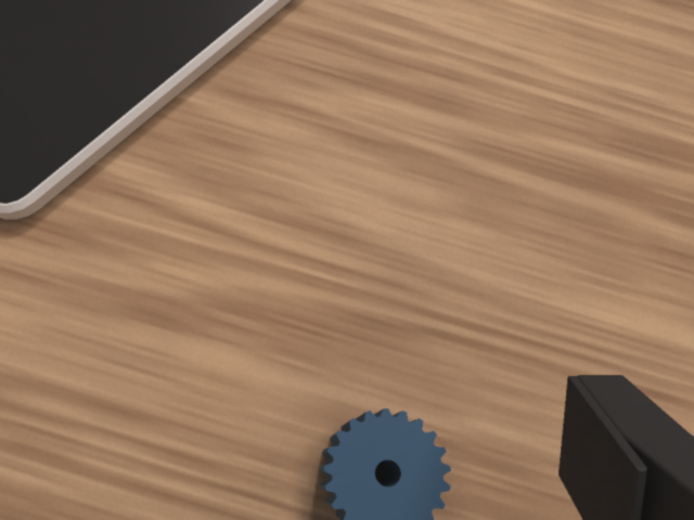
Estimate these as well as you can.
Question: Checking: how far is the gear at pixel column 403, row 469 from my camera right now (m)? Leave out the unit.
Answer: 0.16

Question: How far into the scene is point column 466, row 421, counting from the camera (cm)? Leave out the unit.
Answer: 19

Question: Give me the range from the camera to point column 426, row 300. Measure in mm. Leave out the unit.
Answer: 193

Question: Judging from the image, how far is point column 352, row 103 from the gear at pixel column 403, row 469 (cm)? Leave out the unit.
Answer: 10

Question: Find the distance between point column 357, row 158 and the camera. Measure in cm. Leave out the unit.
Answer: 20

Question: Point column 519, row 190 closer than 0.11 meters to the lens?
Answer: nope

